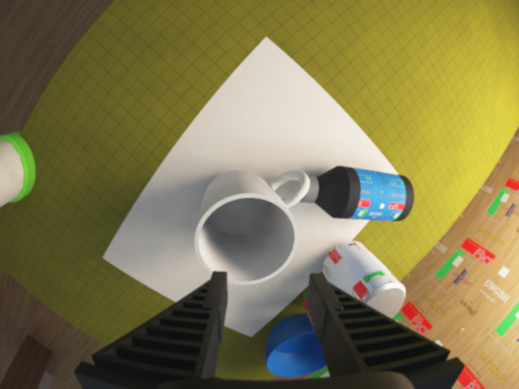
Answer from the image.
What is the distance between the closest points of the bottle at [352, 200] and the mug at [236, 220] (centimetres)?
0.8 cm
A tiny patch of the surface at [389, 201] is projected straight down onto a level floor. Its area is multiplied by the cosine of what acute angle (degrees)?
7°
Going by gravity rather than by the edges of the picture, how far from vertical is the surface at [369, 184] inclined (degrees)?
51°
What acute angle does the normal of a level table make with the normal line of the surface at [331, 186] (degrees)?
43°
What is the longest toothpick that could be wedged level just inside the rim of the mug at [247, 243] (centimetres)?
8.3 cm
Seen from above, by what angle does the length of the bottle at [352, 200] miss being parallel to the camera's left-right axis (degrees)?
8°
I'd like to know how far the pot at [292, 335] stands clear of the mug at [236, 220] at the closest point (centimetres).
15.3 cm
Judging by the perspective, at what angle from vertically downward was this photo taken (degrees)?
21°
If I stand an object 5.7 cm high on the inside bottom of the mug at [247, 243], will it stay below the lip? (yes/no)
yes
